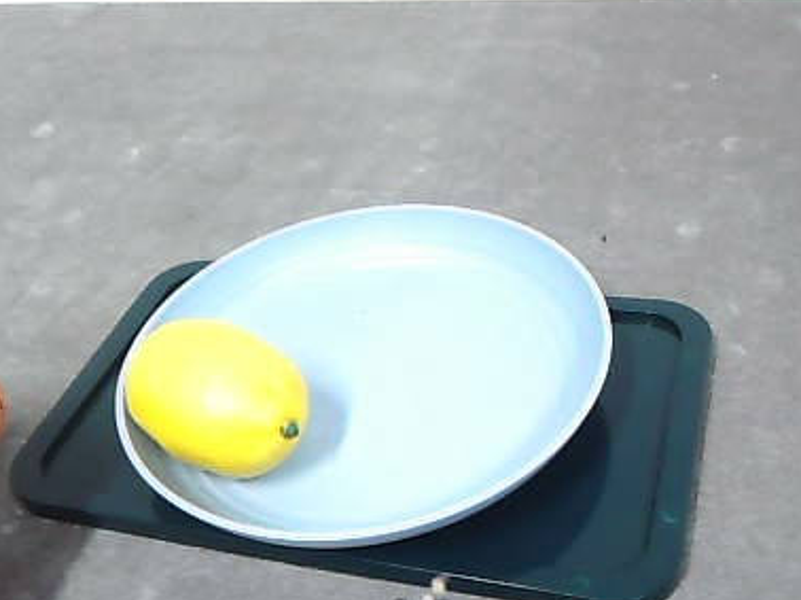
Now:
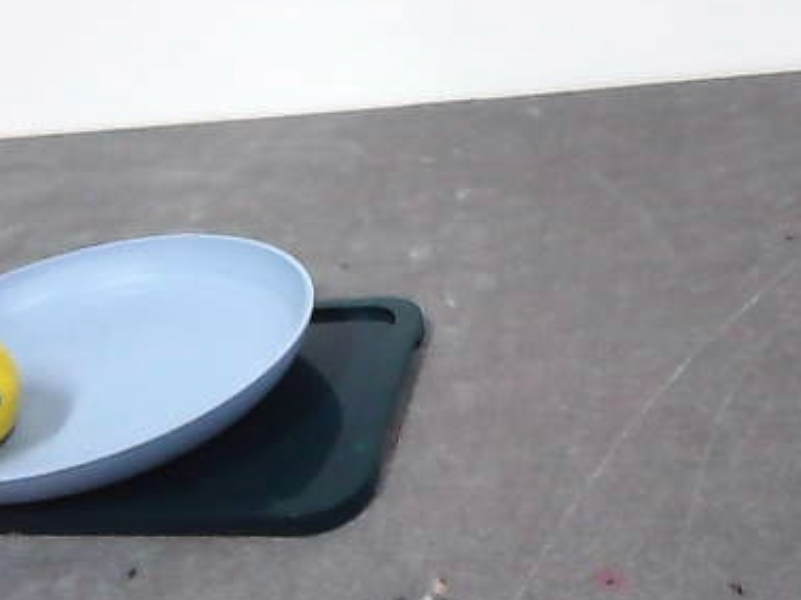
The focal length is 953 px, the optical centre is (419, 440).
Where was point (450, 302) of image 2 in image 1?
[733, 307]
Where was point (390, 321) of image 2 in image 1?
[676, 335]
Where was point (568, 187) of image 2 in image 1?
out of view
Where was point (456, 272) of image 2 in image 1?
[735, 263]
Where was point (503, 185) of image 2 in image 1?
[775, 136]
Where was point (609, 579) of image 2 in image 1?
out of view
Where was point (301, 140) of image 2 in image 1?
[530, 41]
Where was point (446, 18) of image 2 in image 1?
out of view
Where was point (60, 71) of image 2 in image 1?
out of view
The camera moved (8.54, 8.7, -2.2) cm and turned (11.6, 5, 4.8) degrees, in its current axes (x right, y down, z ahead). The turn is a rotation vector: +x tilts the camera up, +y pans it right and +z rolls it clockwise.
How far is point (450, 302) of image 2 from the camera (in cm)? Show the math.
Match in image 1: (733, 307)
Lens distortion: small
Without the rotation = (733, 307) rotated by (-11.6, -5, -4.8) degrees = (637, 480)
Disparity in x = 637 − 450 = 187 px
Pixels from centre = 637 − 419 = 218 px
Depth = (focal length × move right − pixels from centre × move ahead) / disparity = (953 × 8.54 − 218 × (-2.2)) / 187 = (8138.62 − (-479.6)) / 187 = 8618.22 / 187 = 46.1 cm
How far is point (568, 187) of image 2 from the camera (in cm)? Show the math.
Match in image 1: out of view, so can't triangulate
Estimated depth ≈ 56.9 cm
